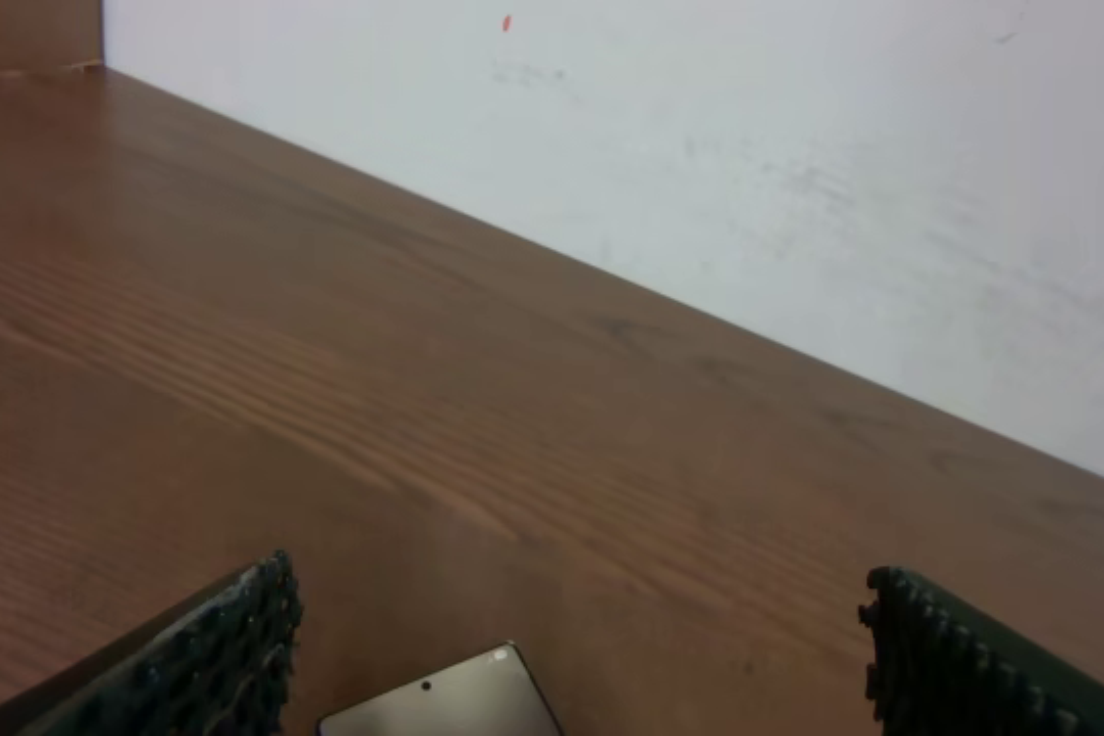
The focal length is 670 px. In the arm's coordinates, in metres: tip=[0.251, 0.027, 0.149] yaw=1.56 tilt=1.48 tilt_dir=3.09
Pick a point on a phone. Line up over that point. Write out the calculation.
Phone: at (479, 698)
Going straight down, the gripper lands: below the picture
Error right in the picture ≈ 0.010 m
Error up in the picture ≈ 0.076 m
Picture right, in the arm's axes = (cos(yaw), sin(yaw)) = (cos(1.56), sin(1.56)) = (0.011, 1.000)
Picture up, in the arm's axes = (-sin(yaw), cos(yaw)) = (-1.000, 0.011)
Move = error right × picture right + error up × picture up = 0.010 × (0.011, 1.000) + 0.076 × (-1.000, 0.011) = (-0.076, 0.011) m
New position = tip + move = (0.251, 0.027) + (-0.076, 0.011) = (0.175, 0.038) m
Length of the move = √((-0.076)² + 0.011²) = 0.077 m
Lined up before the move (within 0.02 m)? 0.077 ≥ 0.02, so no
